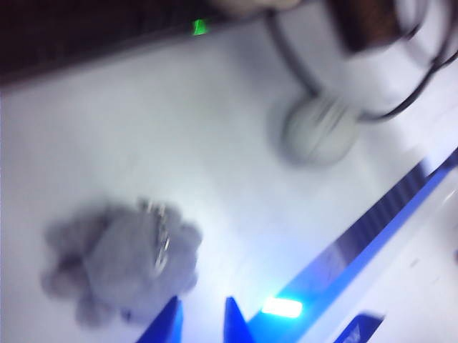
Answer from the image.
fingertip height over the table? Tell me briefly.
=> The drop is 5.5 in.
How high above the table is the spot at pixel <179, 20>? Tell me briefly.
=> Its height is 1.2 in.
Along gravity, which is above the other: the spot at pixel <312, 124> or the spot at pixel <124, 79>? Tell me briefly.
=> It's the spot at pixel <312, 124>.
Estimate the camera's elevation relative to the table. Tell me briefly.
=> It's 9.2 in up.
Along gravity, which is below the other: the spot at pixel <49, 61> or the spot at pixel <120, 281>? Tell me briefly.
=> It's the spot at pixel <49, 61>.
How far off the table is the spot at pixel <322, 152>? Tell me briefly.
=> Its height is 1.5 in.
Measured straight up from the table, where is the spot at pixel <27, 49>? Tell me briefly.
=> It's 1.2 in up.
